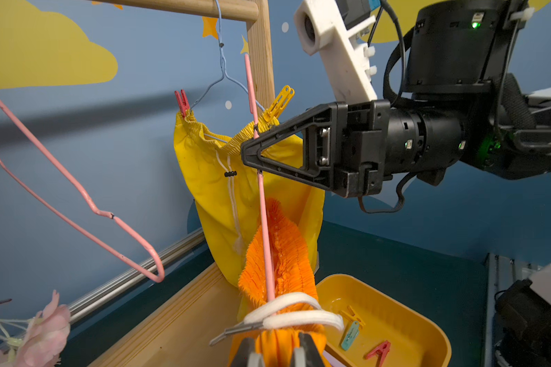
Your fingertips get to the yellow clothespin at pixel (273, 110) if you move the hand zero centimetres to the left, five centimetres up and thirty-one centimetres forward.
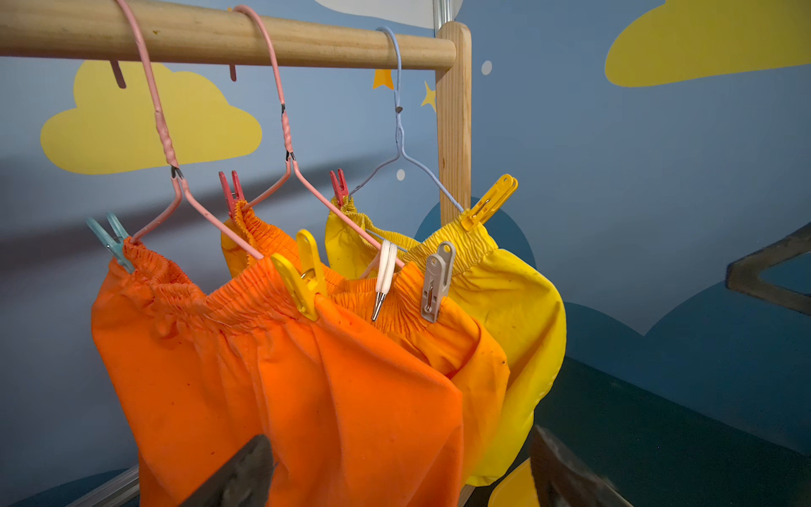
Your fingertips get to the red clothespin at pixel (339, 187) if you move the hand nine centimetres to the left, one centimetre up and thirty-five centimetres forward.
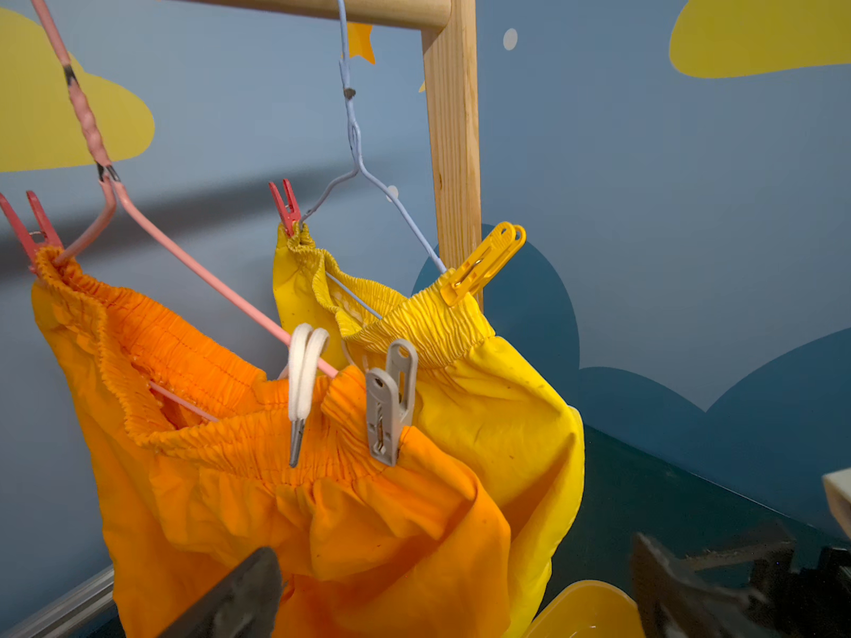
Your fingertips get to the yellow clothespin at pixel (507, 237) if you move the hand three centimetres to the right, five centimetres up and thirteen centimetres forward.
